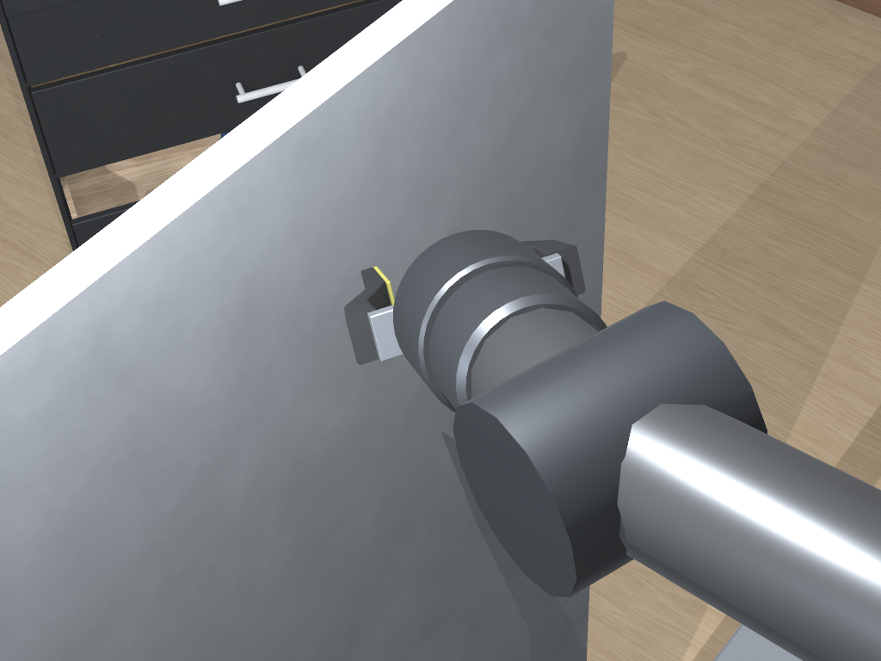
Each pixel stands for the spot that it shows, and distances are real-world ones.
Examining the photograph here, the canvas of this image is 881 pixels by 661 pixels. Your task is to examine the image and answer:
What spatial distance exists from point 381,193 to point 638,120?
6.405ft

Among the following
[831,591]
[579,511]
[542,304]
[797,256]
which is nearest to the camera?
[831,591]

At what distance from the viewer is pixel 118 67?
6.720ft

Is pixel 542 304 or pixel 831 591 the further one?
pixel 542 304

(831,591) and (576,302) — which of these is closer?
(831,591)

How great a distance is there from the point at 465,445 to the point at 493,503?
0.02 meters

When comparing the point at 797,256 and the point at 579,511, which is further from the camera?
the point at 797,256

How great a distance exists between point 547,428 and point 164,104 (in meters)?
1.71

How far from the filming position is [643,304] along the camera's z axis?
2.37 metres

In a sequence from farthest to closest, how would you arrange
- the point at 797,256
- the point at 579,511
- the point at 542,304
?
the point at 797,256 → the point at 542,304 → the point at 579,511

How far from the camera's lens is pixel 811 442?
85.85 inches

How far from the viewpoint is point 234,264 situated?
694mm

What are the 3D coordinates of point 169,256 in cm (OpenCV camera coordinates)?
(-11.5, -3.1, 65.4)

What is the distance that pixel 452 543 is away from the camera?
1.04 meters

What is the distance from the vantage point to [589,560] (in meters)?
0.49

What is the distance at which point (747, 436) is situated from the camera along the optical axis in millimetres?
483

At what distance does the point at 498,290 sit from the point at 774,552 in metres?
0.18

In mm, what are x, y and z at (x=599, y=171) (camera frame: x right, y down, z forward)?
(98, -98, 953)

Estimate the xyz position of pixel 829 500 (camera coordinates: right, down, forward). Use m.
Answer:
(0.114, 0.050, 0.452)

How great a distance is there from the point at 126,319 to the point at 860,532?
0.33 m

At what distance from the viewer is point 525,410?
0.50 m

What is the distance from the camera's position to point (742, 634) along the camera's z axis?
93.3 centimetres

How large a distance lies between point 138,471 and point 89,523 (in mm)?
32
